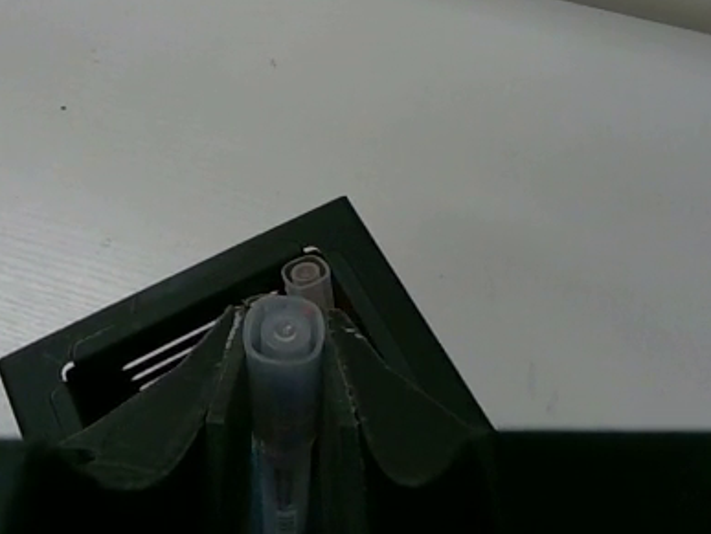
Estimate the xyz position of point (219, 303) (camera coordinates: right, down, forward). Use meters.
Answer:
(-0.038, 0.010, 0.200)

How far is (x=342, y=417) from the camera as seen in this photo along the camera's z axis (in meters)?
0.090

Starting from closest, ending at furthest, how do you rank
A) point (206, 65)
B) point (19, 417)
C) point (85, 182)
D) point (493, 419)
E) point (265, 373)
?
point (265, 373) → point (19, 417) → point (493, 419) → point (85, 182) → point (206, 65)

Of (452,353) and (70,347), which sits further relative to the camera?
(452,353)

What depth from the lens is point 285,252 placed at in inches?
7.97

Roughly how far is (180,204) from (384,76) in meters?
0.129

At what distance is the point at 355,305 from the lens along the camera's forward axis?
199mm

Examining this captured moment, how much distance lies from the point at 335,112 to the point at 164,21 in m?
0.112

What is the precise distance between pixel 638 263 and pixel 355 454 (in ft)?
1.009

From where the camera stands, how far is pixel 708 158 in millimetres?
380

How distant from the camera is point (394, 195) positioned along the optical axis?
1.173 ft

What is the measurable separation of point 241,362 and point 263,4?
0.329 m

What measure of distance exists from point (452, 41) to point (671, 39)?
0.396 ft

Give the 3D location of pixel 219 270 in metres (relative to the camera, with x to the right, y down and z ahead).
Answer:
(-0.038, 0.001, 0.198)

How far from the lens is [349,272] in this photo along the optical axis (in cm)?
20.2

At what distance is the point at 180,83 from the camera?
372 mm

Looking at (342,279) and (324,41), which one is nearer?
(342,279)

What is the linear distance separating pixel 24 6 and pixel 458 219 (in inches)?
10.55

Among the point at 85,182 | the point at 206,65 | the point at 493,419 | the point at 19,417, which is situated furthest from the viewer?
the point at 206,65

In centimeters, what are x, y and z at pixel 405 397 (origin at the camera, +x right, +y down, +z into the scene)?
(0.6, 1.7, 9.7)

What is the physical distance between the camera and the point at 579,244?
1.167 ft

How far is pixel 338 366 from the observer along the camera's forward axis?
10.9cm

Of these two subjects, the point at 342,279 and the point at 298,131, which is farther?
the point at 298,131
